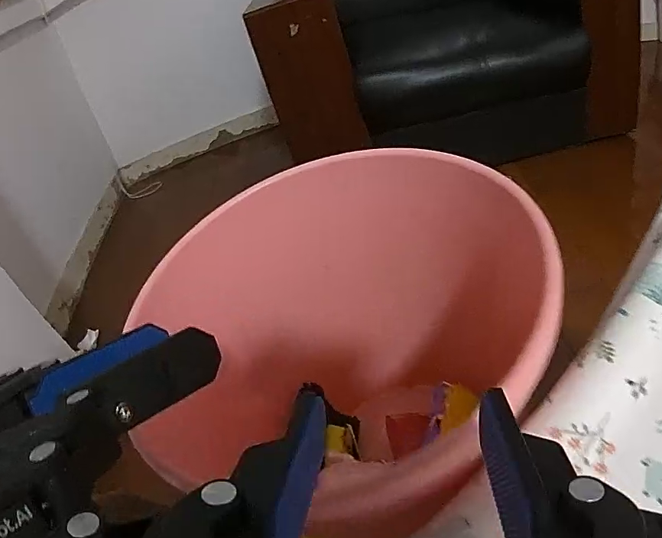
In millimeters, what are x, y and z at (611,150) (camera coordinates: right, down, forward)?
(725, -322, 1050)

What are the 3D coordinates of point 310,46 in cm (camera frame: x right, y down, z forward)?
(-5.3, -44.7, 87.6)

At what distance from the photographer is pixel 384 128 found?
0.995 m

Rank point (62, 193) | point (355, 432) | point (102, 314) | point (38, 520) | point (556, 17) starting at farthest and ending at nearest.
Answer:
point (62, 193), point (102, 314), point (556, 17), point (355, 432), point (38, 520)

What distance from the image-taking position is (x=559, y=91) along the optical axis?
37.53 inches

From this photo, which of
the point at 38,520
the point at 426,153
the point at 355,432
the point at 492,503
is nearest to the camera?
the point at 38,520

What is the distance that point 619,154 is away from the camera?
3.377 ft

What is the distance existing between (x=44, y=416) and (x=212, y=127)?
178.5cm

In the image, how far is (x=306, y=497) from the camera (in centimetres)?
9.5

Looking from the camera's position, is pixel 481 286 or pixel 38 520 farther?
pixel 481 286

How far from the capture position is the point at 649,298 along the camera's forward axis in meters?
0.183

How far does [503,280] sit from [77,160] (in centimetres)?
167.7

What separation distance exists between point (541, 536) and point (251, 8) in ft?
3.314

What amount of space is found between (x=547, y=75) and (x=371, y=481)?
103.1 cm

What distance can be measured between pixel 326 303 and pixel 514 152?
90.6 centimetres

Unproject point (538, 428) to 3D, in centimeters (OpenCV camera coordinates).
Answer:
(7.9, 6.2, 16.2)

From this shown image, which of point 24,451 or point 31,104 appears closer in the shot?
point 24,451

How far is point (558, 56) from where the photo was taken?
0.883 meters

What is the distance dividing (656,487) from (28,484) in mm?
196

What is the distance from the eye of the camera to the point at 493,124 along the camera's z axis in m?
1.015

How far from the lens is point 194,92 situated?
1633 mm

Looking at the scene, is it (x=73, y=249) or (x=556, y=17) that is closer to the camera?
(x=556, y=17)

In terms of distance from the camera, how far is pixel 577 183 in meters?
0.997
